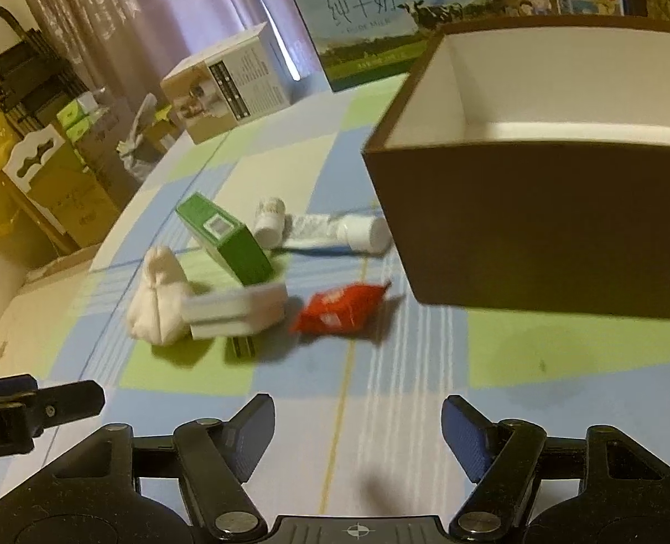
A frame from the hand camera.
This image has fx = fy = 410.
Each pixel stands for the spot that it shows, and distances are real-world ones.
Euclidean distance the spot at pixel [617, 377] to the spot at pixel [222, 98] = 25 inches
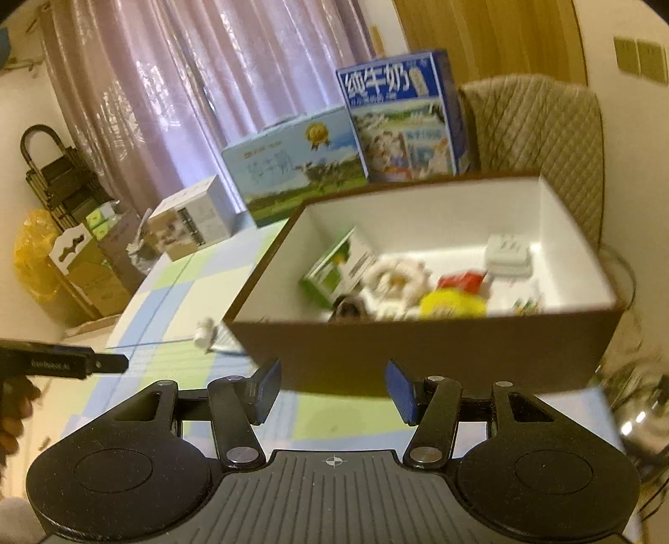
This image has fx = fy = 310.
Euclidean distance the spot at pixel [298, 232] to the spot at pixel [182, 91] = 58 inches
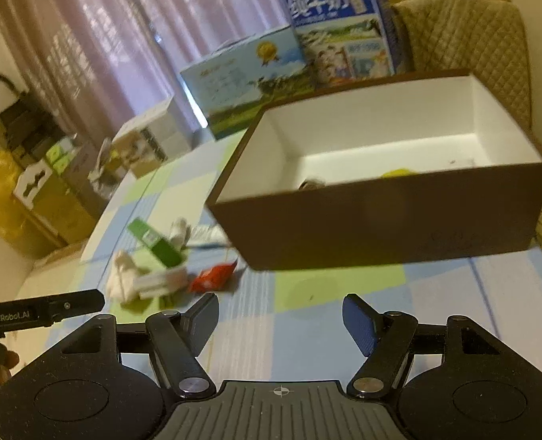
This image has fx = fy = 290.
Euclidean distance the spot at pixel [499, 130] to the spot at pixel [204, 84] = 23 inches
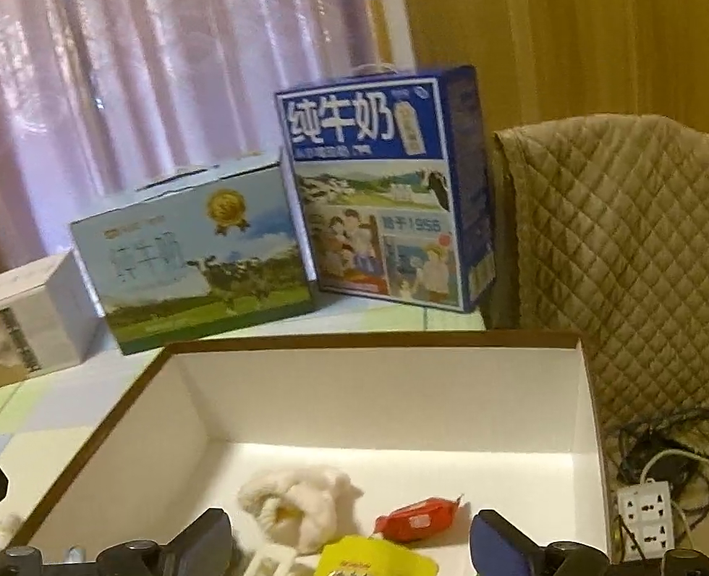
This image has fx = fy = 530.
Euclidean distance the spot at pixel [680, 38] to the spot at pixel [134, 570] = 33 inches
